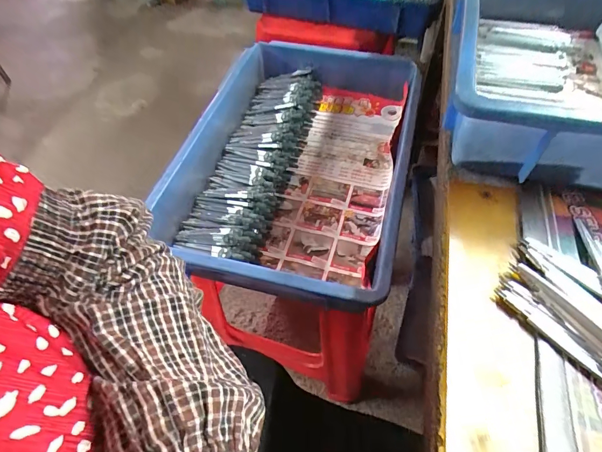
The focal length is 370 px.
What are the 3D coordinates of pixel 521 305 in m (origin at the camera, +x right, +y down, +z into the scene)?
(0.148, 0.053, 0.251)

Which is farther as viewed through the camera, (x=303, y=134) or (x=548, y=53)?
(x=303, y=134)

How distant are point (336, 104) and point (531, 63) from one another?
29.2 centimetres

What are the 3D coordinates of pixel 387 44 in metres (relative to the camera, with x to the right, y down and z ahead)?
(0.176, -0.369, 0.762)

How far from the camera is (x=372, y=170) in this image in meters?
0.555

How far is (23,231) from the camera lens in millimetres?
211

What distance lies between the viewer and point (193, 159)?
0.556m

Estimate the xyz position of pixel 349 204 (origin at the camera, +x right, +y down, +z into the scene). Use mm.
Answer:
(68, -30, 518)

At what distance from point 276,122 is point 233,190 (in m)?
0.139

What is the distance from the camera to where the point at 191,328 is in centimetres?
24.4

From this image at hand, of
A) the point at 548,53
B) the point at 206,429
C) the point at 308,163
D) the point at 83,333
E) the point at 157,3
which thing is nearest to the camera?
the point at 206,429

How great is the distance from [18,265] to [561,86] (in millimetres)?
482

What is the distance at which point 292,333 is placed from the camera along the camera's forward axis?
3.061 ft

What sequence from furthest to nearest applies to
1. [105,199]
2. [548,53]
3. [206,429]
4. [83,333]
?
[548,53], [105,199], [83,333], [206,429]

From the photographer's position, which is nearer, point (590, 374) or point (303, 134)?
point (590, 374)

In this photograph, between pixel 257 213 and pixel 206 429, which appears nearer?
pixel 206 429

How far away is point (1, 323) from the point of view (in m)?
0.174

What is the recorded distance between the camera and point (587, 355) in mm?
231

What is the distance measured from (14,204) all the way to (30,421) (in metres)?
0.112

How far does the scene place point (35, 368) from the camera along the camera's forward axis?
0.182 meters

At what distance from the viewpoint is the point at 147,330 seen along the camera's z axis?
0.228 metres

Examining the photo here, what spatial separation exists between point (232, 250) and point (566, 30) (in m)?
0.457

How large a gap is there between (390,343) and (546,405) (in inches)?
27.40
